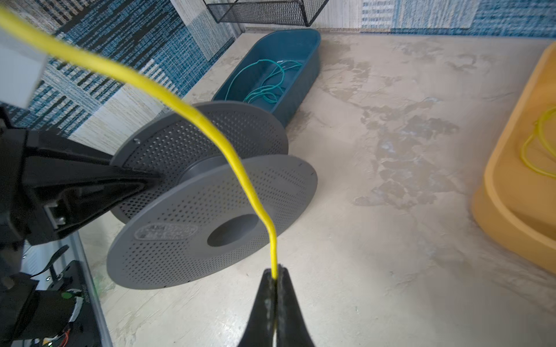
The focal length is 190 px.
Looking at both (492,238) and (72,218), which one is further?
(492,238)

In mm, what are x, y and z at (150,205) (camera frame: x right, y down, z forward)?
(-85, 22, 133)

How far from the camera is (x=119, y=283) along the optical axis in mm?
175

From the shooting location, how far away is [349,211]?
0.267 meters

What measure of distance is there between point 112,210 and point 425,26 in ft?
1.910

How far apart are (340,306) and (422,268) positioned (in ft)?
0.316

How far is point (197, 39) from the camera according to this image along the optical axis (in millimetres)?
630

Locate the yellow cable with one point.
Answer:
[274,252]

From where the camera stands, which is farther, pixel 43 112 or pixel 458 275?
pixel 43 112

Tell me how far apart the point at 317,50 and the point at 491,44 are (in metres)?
0.270

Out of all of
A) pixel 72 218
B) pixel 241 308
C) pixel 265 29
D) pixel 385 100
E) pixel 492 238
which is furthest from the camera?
pixel 265 29

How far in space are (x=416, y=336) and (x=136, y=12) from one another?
79.3 centimetres

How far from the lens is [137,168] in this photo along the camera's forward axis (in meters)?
0.168

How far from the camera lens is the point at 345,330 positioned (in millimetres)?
211

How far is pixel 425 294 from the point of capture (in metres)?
0.202

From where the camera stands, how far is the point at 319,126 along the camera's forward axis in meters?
0.354

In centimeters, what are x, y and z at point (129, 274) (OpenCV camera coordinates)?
(-12.8, 8.5, 17.1)

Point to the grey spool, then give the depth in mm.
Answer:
[186,228], 164 mm

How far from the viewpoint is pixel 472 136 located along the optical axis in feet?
0.841
